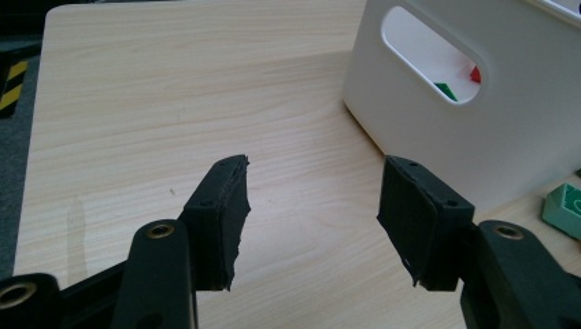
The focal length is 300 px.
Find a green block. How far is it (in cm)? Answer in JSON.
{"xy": [562, 210], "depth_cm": 22.3}
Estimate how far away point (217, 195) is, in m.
0.08
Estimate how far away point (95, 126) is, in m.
0.24
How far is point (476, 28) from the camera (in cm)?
15.0
